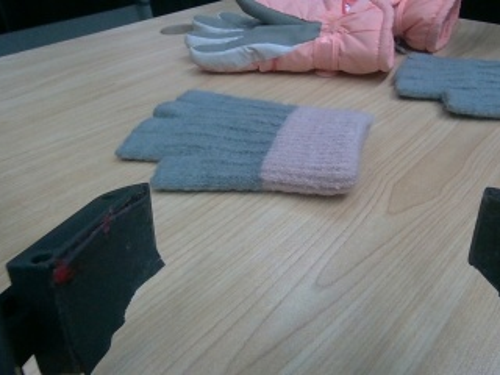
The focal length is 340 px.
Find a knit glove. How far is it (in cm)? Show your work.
Pixel: (227, 142)
Edges: (127, 139), (362, 145)
Size in pixels = √((362 - 127)² + (145 - 139)²) = 235 px
Real size ≈ 15.4 cm
Depth = focal length · real size / size in pixels = 340 · 15.4 / 235 = 22.3 cm
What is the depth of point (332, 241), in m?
0.16
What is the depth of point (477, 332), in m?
0.13
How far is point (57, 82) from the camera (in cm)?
33.2
